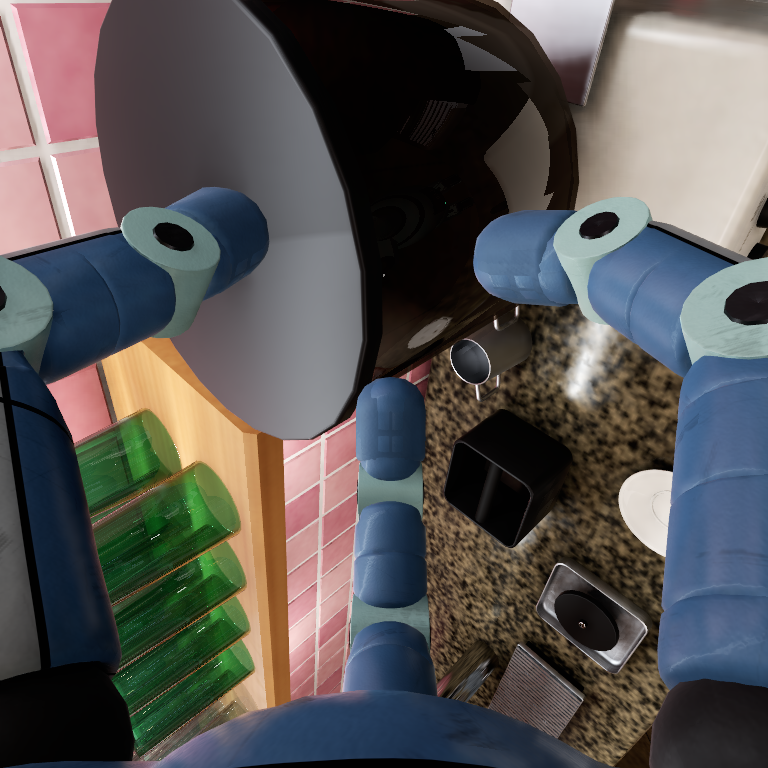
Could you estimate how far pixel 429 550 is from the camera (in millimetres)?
1316

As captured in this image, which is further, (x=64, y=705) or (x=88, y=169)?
(x=88, y=169)

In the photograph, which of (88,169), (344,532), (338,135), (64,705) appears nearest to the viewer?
(64,705)

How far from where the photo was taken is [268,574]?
19.84 inches

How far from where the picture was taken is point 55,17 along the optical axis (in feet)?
1.35

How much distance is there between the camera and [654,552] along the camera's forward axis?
2.877 feet

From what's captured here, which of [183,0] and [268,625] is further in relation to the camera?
[268,625]

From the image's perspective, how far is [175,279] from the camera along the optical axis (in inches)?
3.68

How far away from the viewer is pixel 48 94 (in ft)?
1.42

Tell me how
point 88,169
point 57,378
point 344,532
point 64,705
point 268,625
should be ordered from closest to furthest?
point 64,705, point 57,378, point 88,169, point 268,625, point 344,532

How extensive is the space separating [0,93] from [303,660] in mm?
1258

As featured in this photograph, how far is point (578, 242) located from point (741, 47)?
294mm

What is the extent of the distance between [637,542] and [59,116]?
90.0cm

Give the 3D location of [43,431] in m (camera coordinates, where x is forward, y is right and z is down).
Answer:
(0.063, -0.037, 0.005)

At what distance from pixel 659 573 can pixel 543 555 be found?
21.4 centimetres

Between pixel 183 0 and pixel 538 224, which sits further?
pixel 183 0

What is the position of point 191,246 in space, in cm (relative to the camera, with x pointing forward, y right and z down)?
(9.7, -3.2, -2.3)

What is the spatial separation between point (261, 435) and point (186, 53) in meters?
0.25

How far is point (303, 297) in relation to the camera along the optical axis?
0.695ft

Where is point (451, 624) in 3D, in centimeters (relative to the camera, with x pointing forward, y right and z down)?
(137.9, 16.1, 57.2)

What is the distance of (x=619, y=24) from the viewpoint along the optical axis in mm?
336

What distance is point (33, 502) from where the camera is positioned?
0.186ft

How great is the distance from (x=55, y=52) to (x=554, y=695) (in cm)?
126.7
